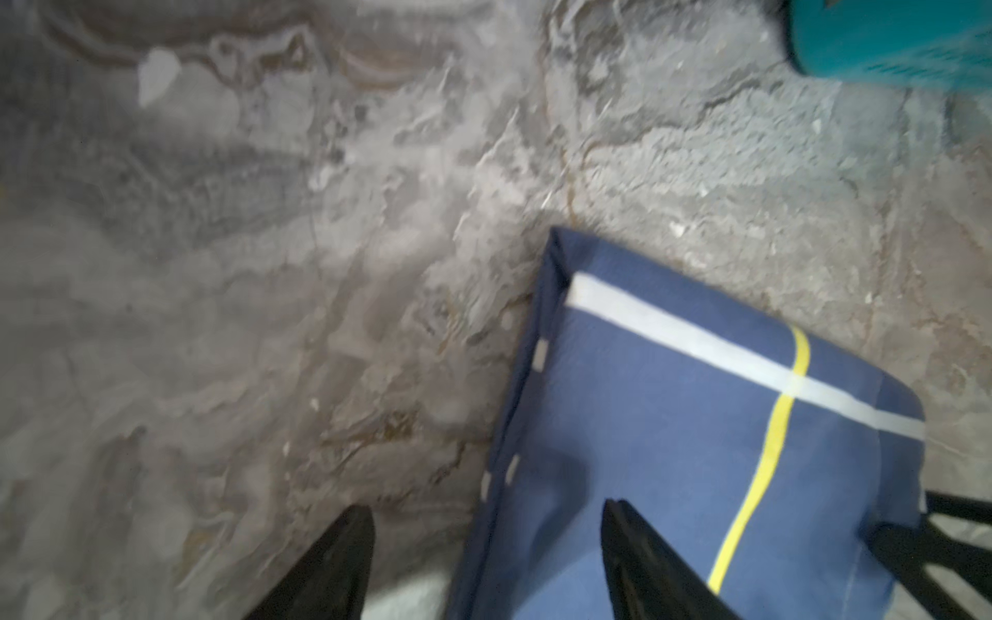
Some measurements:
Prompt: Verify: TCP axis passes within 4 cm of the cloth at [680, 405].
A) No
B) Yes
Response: A) No

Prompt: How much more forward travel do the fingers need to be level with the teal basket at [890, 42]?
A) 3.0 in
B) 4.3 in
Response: A) 3.0 in

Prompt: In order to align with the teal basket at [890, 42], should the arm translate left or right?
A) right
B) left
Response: A) right

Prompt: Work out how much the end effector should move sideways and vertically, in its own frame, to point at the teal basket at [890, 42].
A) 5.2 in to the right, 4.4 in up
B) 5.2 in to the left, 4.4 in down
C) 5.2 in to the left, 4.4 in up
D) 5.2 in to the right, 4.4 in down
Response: A) 5.2 in to the right, 4.4 in up

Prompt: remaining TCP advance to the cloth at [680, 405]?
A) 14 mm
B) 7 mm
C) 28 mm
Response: C) 28 mm

